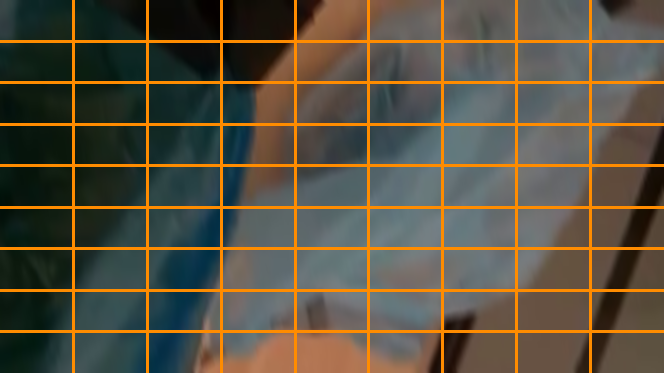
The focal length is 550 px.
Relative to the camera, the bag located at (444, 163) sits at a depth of 374 mm.
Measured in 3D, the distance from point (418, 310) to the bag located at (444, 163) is 133 mm.
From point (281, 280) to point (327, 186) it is 76 mm.
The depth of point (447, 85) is 417 mm.
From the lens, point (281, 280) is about 351 mm away.
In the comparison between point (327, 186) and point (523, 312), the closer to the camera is point (327, 186).
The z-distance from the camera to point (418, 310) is 445 mm.
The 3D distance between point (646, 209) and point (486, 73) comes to 1523 mm.
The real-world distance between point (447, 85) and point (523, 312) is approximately 1445 mm.
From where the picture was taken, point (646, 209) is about 1703 mm away.
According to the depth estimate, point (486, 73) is 417 mm from the camera.
